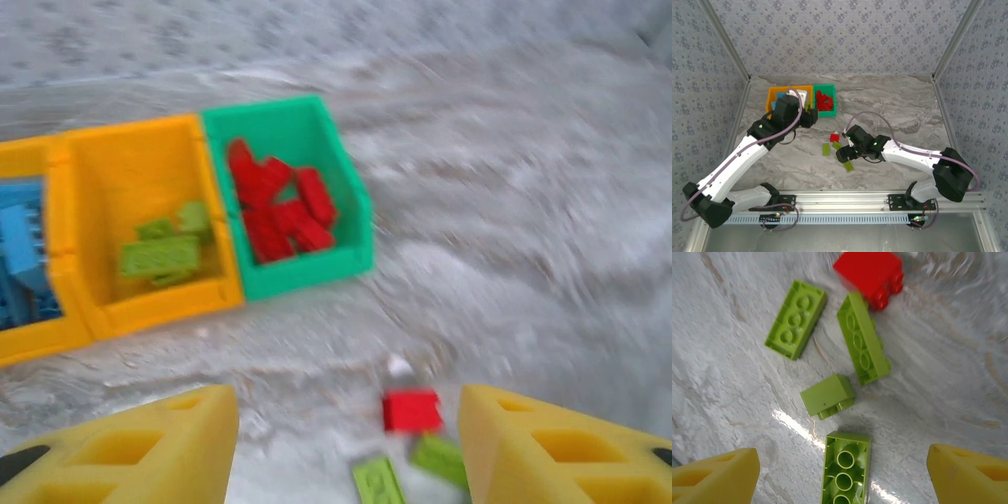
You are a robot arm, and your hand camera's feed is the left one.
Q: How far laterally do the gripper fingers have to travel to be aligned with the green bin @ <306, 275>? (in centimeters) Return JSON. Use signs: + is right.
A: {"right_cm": -3.5}
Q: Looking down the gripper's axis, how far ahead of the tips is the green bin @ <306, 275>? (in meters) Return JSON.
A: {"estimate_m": 0.254}
